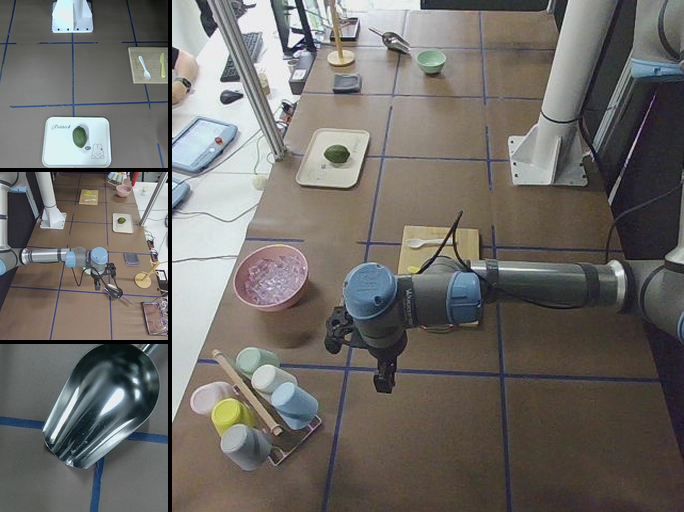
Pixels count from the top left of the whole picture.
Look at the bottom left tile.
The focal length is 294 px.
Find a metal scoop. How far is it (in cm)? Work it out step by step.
Position in the image: (103, 404)
Endpoints: (77, 363), (154, 405)
Apparent size = sqrt((154 - 77)^2 + (405 - 363)^2) = 88 px
True size ≈ 9.6 cm
Depth = focal length * true size / apparent size = 294 * 9.6 / 88 = 32.1 cm
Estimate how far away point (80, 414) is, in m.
0.336
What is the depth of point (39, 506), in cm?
35.8
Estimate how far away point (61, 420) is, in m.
0.340
